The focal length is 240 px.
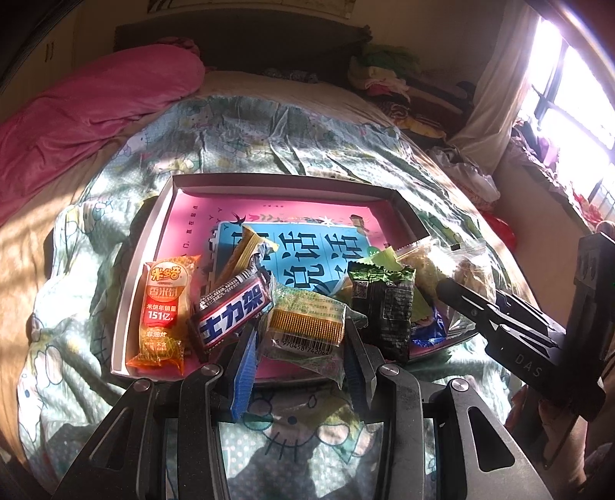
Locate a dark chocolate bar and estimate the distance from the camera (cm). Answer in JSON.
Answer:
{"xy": [230, 312], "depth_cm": 14.0}

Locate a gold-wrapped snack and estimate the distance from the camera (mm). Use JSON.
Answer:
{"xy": [246, 250], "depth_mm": 190}

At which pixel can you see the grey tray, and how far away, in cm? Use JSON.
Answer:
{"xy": [137, 268], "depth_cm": 15.9}

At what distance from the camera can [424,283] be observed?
0.618 ft

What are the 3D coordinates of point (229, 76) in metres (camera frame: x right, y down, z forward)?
(-0.464, -1.059, 1.105)

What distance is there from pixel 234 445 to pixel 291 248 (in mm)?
183

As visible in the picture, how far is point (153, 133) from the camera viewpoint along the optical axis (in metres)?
0.373

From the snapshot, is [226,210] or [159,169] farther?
[159,169]

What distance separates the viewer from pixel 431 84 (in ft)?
4.095

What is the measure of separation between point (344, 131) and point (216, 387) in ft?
1.956

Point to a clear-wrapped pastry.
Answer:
(305, 327)

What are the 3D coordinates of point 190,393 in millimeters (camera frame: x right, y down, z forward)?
(-37, 45, 59)

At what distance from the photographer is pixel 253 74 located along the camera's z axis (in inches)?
50.80

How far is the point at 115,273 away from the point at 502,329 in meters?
0.305

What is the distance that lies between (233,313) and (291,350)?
5.7 centimetres

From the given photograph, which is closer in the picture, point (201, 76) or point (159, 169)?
point (159, 169)

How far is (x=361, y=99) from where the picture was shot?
3.887 ft

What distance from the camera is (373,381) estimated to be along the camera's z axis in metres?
0.071

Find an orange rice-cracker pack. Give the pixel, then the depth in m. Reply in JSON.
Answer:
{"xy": [163, 312], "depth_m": 0.140}

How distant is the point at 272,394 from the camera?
0.131 meters

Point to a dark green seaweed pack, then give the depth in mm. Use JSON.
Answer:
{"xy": [384, 307], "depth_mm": 146}

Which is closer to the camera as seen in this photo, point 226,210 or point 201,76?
point 226,210

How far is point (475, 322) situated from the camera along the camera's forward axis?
0.130 meters
